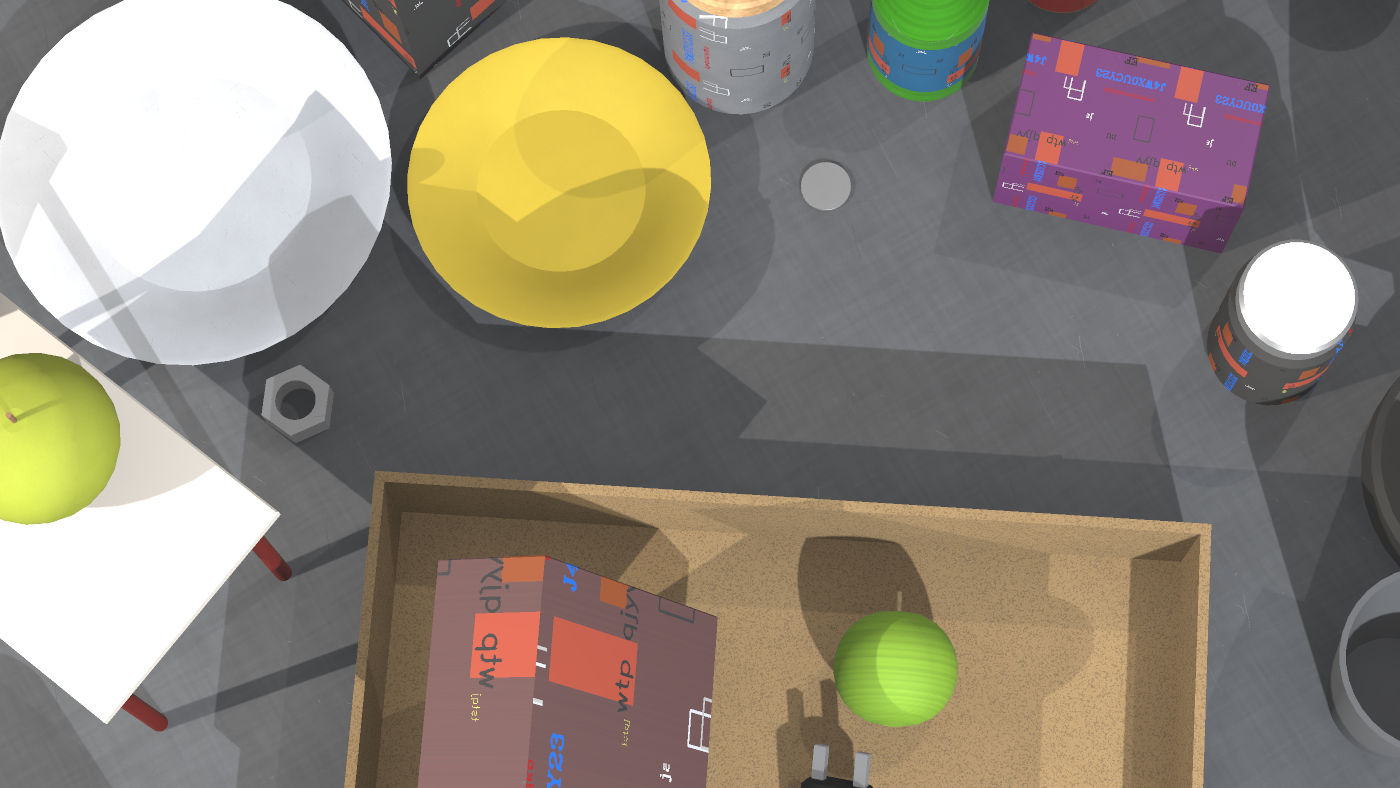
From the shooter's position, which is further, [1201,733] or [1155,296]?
[1155,296]

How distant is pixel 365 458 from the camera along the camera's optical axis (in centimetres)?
156.2

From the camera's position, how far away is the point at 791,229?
1.59 m

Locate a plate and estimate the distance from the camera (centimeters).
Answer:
(193,177), 159.5 centimeters

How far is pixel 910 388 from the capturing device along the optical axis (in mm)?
1564

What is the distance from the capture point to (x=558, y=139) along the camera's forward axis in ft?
5.24

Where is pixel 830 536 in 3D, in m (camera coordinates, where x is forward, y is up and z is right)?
(1.537, -0.071, 0.065)

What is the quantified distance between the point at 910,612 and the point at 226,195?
0.41m

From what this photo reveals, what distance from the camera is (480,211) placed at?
1587 millimetres

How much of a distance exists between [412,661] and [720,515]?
6.77 inches

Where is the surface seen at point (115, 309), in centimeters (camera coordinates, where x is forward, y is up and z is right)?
(157.0, 4.3, -29.7)

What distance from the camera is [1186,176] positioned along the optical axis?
1.50 metres

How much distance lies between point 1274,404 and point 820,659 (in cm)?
26.2

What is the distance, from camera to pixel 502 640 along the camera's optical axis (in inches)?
54.31

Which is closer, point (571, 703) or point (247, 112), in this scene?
point (571, 703)

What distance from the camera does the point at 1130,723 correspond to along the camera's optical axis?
1.52m

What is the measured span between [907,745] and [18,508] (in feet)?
1.49

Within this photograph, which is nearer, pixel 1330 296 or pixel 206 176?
pixel 1330 296
